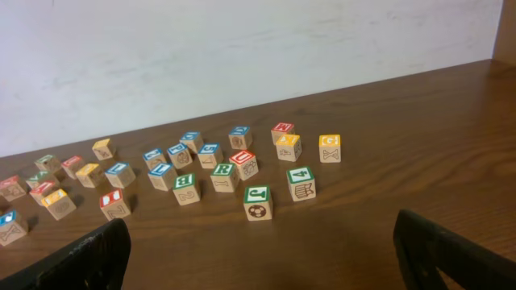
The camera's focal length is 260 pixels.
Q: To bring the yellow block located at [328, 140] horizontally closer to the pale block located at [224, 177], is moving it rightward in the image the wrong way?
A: yes
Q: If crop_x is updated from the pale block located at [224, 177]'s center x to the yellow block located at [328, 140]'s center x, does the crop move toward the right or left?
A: right
